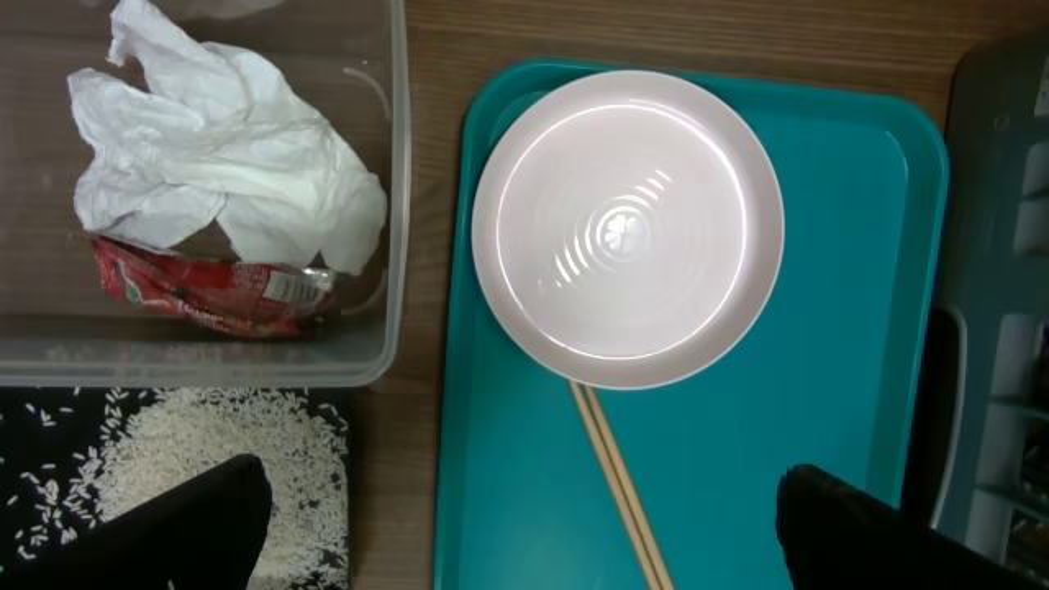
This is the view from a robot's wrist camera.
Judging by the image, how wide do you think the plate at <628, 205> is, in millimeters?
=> About 187 mm, judging by the image.
